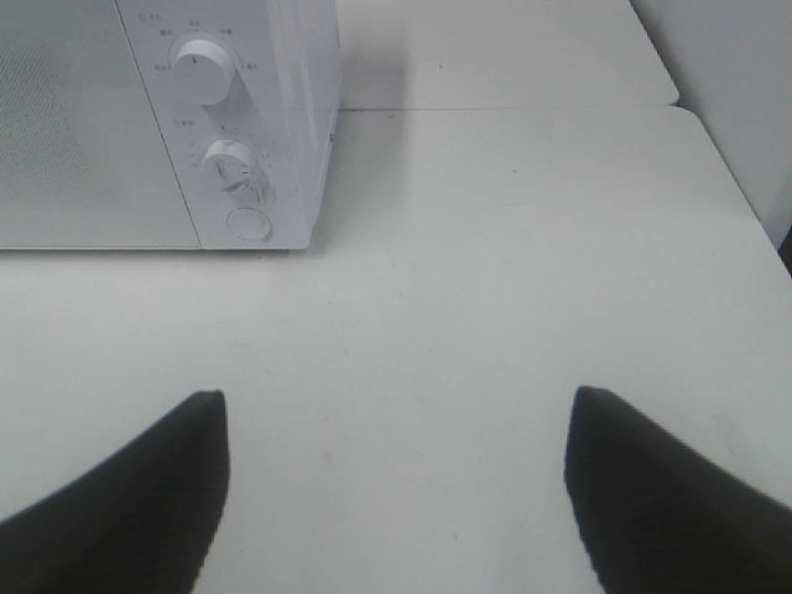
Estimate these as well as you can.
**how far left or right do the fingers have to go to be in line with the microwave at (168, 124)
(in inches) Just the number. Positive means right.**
-6.1

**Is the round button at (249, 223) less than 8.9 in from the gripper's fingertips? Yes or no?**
no

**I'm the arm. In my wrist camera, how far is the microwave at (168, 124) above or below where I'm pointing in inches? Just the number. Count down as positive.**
-0.5

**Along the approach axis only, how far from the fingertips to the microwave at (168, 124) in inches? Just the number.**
13.8

